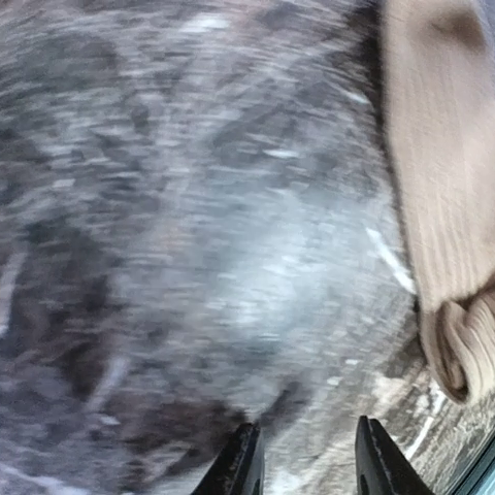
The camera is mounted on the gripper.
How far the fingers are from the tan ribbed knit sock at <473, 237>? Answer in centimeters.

9.9 cm, roughly.

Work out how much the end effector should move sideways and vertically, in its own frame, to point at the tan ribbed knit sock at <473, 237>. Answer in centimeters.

Shift 6.8 cm to the right and 3.7 cm up.

